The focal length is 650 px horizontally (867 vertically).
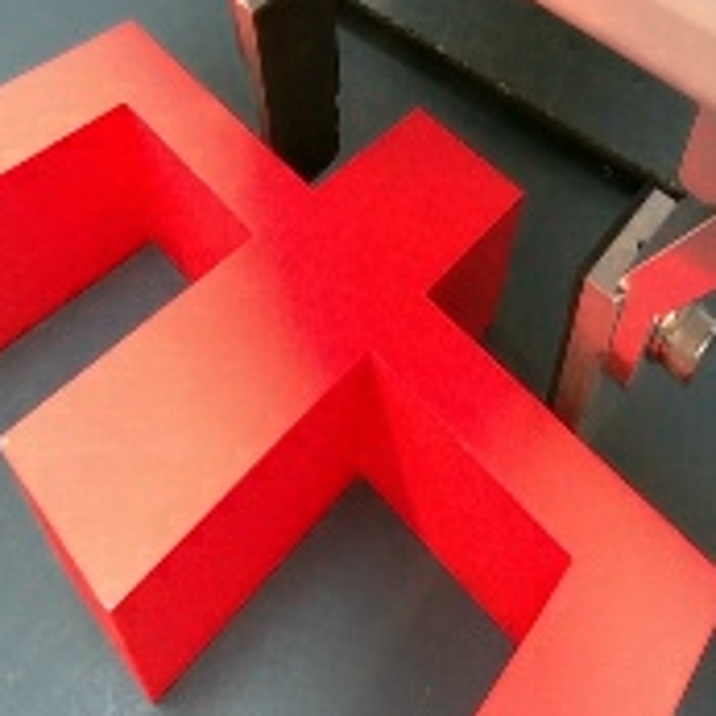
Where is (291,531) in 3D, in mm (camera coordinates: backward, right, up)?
(-122, -12, -25)

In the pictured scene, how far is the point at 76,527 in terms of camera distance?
9.4cm

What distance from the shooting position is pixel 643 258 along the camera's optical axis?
11.1cm

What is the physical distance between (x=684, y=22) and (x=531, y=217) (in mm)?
107

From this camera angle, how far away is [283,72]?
14.9cm

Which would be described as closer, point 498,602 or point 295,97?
point 498,602

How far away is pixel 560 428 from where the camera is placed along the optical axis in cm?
10.6

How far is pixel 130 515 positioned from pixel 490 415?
0.189 feet

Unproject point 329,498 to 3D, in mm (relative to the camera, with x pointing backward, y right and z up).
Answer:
(-129, -6, -21)

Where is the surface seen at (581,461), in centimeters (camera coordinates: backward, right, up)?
(-10.4, 3.7, -1.3)

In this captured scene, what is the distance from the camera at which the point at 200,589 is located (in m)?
0.105

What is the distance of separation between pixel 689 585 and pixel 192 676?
0.084m

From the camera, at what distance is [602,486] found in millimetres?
101

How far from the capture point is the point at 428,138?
0.144 meters

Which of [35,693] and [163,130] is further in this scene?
[163,130]

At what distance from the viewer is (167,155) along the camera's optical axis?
0.139 m

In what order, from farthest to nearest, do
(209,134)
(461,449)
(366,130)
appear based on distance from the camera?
(366,130) > (209,134) > (461,449)

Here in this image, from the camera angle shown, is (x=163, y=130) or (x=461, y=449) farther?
(x=163, y=130)

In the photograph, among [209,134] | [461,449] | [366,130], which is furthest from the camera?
[366,130]

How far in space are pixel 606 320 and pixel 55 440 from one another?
0.306 feet

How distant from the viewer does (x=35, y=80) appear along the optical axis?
14.6 cm

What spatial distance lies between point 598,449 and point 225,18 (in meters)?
0.158

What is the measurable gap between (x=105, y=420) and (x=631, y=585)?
0.273 feet
